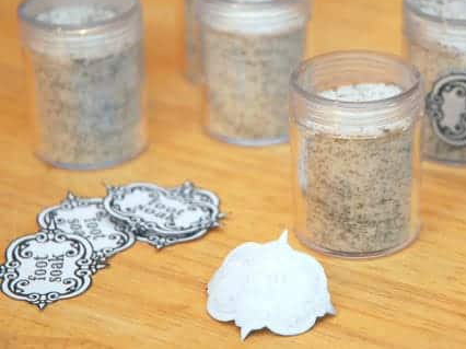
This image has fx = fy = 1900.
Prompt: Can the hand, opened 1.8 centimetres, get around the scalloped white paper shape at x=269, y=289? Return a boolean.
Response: False

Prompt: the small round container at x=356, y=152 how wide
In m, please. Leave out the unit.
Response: 0.038

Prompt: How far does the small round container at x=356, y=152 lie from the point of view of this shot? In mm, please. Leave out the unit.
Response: 561

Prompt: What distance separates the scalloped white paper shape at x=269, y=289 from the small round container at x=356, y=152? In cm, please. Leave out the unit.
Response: 5.0

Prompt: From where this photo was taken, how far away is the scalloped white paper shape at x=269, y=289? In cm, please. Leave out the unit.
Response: 54.0

